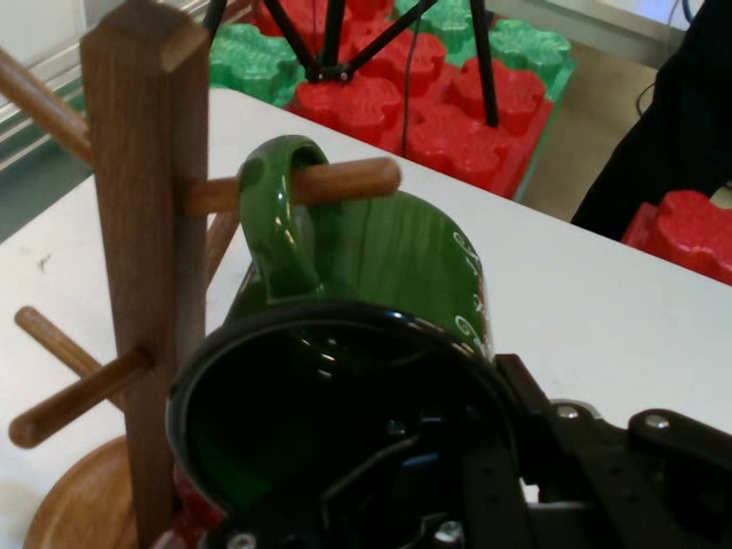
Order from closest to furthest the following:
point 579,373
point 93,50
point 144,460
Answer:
1. point 93,50
2. point 144,460
3. point 579,373

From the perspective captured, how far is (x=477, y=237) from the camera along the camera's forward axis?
25.30 inches

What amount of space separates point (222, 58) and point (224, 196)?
31.45 inches

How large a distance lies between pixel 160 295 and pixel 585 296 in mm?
474

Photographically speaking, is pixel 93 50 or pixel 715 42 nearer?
pixel 93 50

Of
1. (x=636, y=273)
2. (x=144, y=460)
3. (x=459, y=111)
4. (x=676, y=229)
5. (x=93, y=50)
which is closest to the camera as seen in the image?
(x=93, y=50)

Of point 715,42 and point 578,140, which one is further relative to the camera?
point 578,140

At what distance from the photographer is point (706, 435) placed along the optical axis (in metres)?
0.133

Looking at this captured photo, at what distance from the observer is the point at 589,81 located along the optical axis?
2.232 meters

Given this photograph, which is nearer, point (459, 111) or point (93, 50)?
point (93, 50)

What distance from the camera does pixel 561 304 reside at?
0.595m

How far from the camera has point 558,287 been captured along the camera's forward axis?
0.610 metres

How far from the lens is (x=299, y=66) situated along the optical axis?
0.946 meters

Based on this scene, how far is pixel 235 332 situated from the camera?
0.140 meters

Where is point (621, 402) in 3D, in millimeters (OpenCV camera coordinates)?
(193, 97, 527)

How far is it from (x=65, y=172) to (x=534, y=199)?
3.946 feet

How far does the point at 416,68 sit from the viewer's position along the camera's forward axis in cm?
94.8

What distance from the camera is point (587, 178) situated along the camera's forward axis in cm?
181.3

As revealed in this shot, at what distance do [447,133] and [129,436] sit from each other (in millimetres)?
644

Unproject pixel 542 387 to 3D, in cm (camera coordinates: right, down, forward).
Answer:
(13.3, 8.6, 52.4)

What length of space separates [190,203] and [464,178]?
65.3 centimetres

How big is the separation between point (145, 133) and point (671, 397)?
48.9 centimetres

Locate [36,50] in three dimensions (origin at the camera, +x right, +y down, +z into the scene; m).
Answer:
(-0.351, -0.237, 0.742)
